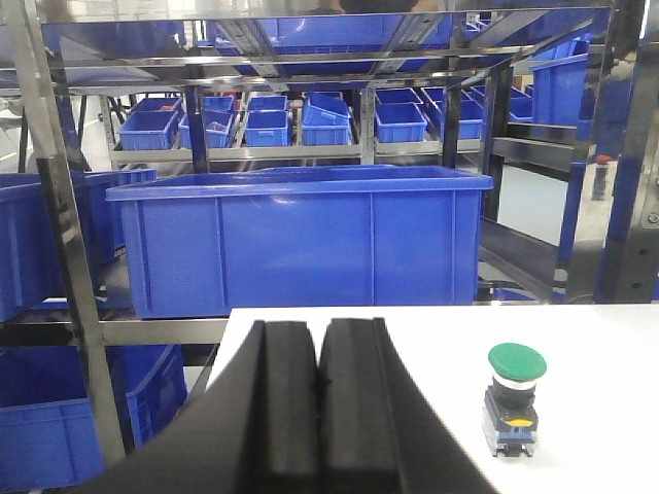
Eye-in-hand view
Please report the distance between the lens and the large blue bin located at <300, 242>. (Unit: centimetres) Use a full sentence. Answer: The large blue bin located at <300, 242> sits 61.8 centimetres from the camera.
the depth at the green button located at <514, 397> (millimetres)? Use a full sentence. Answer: The depth of the green button located at <514, 397> is 352 millimetres.
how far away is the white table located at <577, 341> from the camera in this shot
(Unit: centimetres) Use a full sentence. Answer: The estimated depth of the white table located at <577, 341> from the camera is 48.4 centimetres.
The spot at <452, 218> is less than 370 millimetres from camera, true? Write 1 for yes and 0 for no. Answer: 0
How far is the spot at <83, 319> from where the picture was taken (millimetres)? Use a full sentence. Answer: The spot at <83, 319> sits 663 millimetres from the camera.
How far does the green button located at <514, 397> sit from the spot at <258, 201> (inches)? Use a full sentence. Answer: A string stretched from the spot at <258, 201> to the green button located at <514, 397> would measure 14.1 inches.
